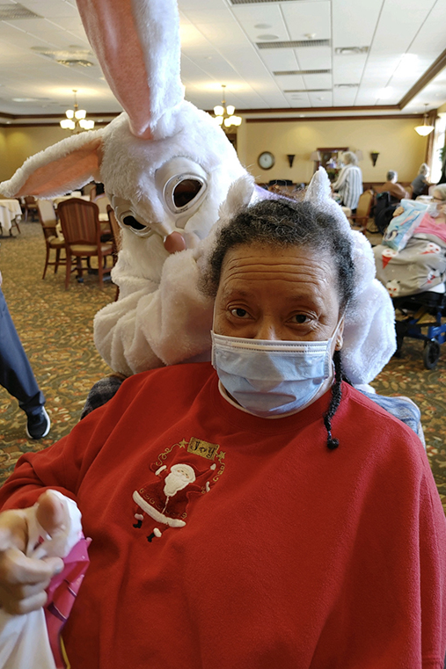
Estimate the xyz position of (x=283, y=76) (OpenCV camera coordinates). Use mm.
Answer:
(1239, -5282, 10567)

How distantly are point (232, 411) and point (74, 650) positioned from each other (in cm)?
52

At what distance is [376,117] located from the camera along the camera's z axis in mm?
16593

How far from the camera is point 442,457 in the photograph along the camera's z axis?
285cm

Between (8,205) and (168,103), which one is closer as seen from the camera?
(168,103)

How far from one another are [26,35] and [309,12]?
4132 mm

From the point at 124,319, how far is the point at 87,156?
1.60ft

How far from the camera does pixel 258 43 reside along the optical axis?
26.2 ft

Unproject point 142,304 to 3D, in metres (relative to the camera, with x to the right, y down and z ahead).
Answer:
(-0.22, -0.08, 1.40)

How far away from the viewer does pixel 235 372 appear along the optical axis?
1.01m

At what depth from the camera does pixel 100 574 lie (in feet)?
3.28

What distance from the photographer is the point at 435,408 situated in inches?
135

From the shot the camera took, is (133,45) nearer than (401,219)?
Yes

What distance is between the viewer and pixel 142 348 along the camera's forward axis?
1.37m

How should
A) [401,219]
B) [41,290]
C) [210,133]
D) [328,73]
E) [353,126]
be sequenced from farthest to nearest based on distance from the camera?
[353,126] → [328,73] → [41,290] → [401,219] → [210,133]

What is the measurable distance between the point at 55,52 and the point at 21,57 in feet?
2.71

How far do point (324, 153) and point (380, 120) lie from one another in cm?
199

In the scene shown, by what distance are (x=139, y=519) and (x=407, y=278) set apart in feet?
11.0

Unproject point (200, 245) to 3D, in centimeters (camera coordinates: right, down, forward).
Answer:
(-6, -23, 131)

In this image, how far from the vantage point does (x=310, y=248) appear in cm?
102

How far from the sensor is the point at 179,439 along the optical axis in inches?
43.8

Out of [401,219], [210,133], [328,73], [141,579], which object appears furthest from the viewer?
[328,73]

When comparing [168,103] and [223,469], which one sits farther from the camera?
[168,103]
